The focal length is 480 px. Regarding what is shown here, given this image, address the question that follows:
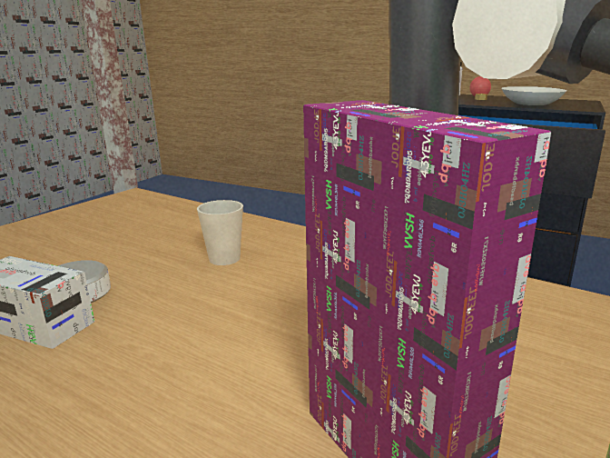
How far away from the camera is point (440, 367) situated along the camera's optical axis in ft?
0.94

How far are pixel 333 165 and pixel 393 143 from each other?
2.72 inches

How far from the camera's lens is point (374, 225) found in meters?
0.32

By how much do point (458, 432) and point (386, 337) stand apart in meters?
0.07

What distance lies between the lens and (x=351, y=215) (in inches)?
13.24

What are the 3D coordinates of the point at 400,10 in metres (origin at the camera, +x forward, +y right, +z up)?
(0.487, 0.098, 0.224)

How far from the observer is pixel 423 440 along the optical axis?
316mm

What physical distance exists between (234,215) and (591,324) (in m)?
0.52

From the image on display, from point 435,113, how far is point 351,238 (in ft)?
0.34

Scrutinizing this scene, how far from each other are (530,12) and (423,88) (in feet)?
0.40

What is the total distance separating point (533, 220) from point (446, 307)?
0.07 m

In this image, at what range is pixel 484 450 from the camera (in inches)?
12.73

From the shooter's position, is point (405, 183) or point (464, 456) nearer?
point (405, 183)

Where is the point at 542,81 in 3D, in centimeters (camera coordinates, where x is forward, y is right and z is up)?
(247.9, 126.3, 78.6)

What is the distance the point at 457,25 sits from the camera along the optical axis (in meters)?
0.46

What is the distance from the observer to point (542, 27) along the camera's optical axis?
0.41m

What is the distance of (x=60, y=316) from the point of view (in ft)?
1.93

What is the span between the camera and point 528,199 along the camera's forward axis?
0.26m

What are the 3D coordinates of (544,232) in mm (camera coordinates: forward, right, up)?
(1362, 700, -9)
